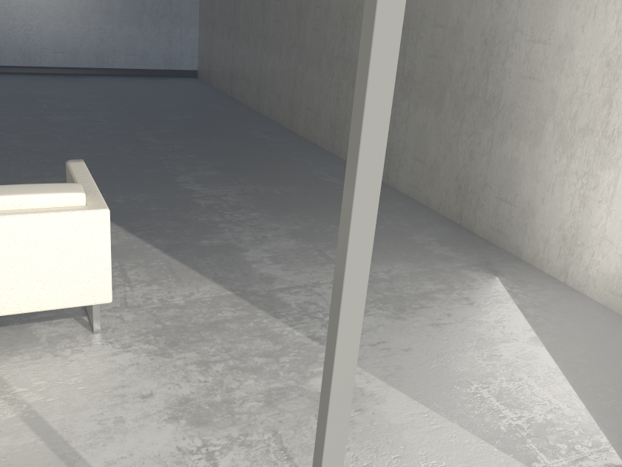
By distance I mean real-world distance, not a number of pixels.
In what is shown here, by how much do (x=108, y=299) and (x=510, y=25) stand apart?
2.97m

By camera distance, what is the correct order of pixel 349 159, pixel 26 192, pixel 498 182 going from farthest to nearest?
pixel 498 182 → pixel 26 192 → pixel 349 159

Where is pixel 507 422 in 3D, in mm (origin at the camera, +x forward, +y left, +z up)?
(2576, -771, -739)

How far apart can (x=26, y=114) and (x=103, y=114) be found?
79cm

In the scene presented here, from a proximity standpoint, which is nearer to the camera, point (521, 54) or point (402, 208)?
point (521, 54)

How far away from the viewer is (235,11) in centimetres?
852

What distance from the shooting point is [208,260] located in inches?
148

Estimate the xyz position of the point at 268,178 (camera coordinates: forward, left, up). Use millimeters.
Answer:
(5423, 349, 452)

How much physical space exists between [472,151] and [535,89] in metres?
0.68

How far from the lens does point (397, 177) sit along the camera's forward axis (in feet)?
17.8

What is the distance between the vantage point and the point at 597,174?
3.66m

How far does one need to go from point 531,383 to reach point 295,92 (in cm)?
488

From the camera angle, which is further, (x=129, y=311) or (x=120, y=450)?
(x=129, y=311)

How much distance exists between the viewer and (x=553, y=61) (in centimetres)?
388

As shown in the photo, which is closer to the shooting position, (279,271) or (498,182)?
(279,271)

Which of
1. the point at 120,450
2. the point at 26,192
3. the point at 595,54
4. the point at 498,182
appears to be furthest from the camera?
the point at 498,182

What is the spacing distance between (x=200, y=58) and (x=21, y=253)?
26.0 ft

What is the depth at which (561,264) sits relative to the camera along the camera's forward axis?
3.93 m

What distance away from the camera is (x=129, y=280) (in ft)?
11.2

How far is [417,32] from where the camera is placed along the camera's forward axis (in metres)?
5.04

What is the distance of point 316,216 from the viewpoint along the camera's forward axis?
4650 millimetres

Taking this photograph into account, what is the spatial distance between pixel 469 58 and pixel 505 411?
270 cm

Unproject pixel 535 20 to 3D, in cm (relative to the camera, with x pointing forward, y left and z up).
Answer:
(398, -134, 127)
